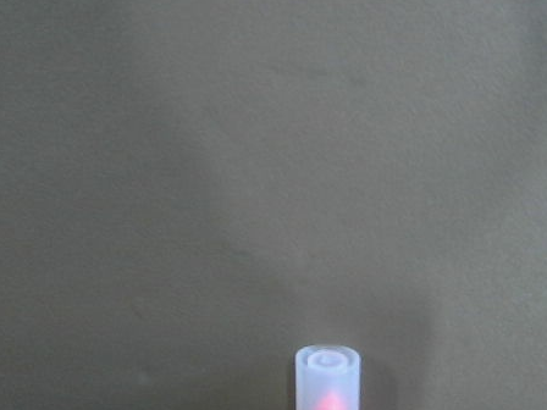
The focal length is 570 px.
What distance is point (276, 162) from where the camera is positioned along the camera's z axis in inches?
5.41

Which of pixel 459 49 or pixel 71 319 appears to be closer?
pixel 459 49

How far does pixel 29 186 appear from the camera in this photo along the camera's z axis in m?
0.144

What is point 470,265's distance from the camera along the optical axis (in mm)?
138

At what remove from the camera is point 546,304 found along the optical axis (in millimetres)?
138

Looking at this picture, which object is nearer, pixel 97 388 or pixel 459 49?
pixel 459 49

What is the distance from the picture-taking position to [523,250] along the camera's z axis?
136 mm

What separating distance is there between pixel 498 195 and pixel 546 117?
0.067 feet

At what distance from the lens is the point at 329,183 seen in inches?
5.40

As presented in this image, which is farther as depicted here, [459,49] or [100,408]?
[100,408]

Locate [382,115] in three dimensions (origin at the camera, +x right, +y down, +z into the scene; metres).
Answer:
(0.026, -0.021, 0.133)

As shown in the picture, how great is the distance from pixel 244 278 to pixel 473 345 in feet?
0.198

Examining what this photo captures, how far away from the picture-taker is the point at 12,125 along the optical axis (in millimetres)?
142

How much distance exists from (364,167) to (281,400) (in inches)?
2.57

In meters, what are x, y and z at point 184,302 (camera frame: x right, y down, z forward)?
(-0.023, 0.025, 0.146)

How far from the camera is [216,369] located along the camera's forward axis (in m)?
0.149

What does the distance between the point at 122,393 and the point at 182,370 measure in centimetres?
1.8

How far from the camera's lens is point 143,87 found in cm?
13.7

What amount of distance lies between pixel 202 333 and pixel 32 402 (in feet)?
0.173

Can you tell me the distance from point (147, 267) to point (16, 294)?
0.119 ft

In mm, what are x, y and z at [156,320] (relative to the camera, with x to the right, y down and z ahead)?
(-30, 30, 148)
